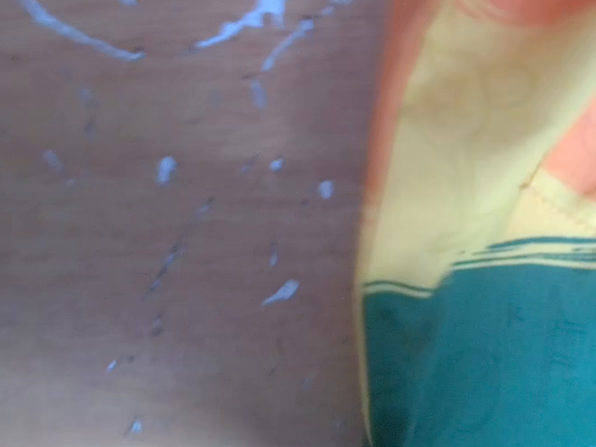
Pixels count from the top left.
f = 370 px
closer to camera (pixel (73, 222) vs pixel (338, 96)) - pixel (338, 96)
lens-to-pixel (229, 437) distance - 4.8 in
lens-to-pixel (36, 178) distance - 5.0 in
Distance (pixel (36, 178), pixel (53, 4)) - 1.7 in
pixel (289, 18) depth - 4.1 in
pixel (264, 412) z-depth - 4.6 in
